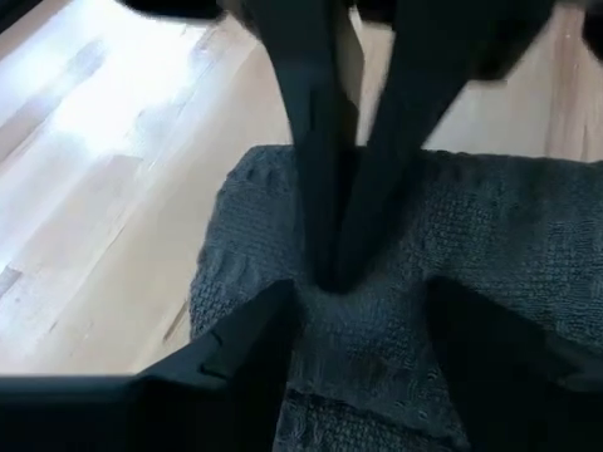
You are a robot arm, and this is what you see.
- Compute the depth of the surface at (30, 285) in camera coordinates. In metres, please. Digits only.
= 0.176
- Camera-to-surface at (421, 314) range, in metres? Digits only.
= 0.110
- Which is at a greater distance from the camera, the surface at (514, 78) or the surface at (130, 306)?
= surface at (514, 78)
- Compared with the surface at (270, 303), is the surface at (137, 309) closer to the camera? Reply YES or NO.
= NO
- Next, the distance between the surface at (421, 314) and the surface at (270, 303). In metres, please. Digits only.
= 0.047
- Would you say the surface at (324, 132) lies more than 0.068 meters from where the camera is? Reply YES or NO.
= YES
- In the actual world, the surface at (324, 132) is how far from the surface at (514, 78), in metres? Digits only.
= 0.132
